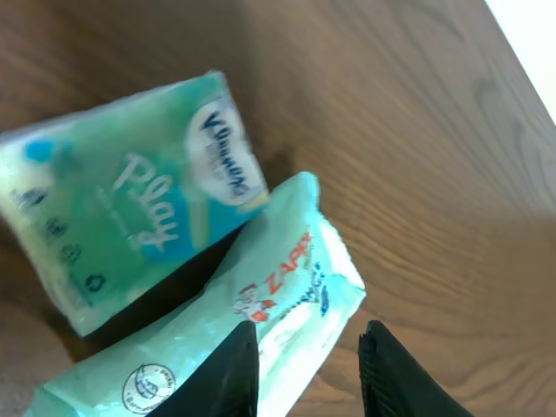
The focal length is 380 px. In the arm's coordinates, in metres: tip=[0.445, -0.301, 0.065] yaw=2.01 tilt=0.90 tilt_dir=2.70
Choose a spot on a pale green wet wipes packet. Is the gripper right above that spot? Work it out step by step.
Pale green wet wipes packet: pixel (119, 184)
Where the gripper would land: (223, 318)
Error right in the image ≈ -0.034 m
Error up in the image ≈ 0.040 m
Image right, in the arm's axes = (cos(yaw), sin(yaw)) = (cos(2.01), sin(2.01)) = (-0.425, 0.905)
Image up, in the arm's axes = (-sin(yaw), cos(yaw)) = (-0.905, -0.425)
Move = error right · image right + error up · image up = -0.034 · (-0.425, 0.905) + 0.040 · (-0.905, -0.425) = (-0.022, -0.048) m
New position = tip + move = (0.445, -0.301) + (-0.022, -0.048) = (0.423, -0.349) m
Distance to move = √((-0.022)² + (-0.048)²) = 0.053 m
Lined up (within 0.02 m)? 0.053 ≥ 0.02, so no
